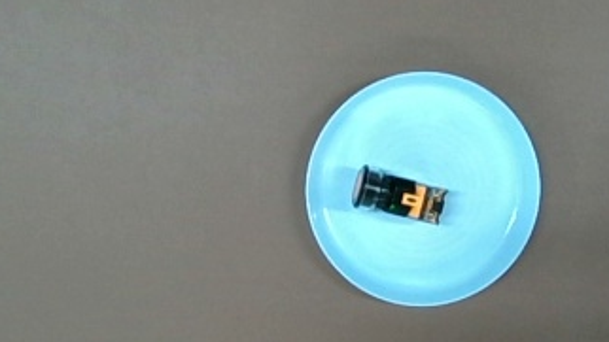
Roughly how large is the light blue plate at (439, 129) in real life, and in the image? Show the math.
Physical span: about 18.7 cm
Edges: (305, 188), (539, 188)
Span in pixels = 539 - 305 = 234 px
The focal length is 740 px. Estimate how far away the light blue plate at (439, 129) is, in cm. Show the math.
Distance from the camera = focal length * physical span / span in pixels = 740 * 18.7 / 234 = 59.1 cm
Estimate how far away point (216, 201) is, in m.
0.594
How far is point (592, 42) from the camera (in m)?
0.588
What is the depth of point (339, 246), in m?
0.594
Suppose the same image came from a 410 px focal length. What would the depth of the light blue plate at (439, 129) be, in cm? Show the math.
Distance from the camera = focal length * physical span / span in pixels = 410 * 18.7 / 234 = 32.8 cm
